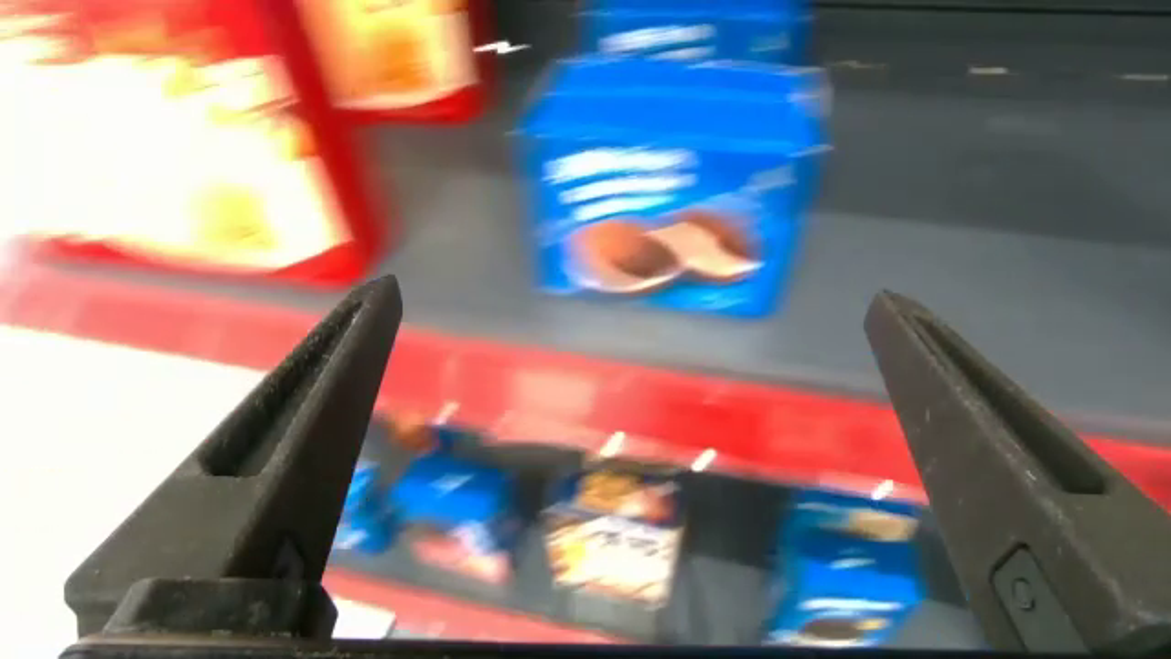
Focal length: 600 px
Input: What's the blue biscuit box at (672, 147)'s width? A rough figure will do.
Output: ~117 mm
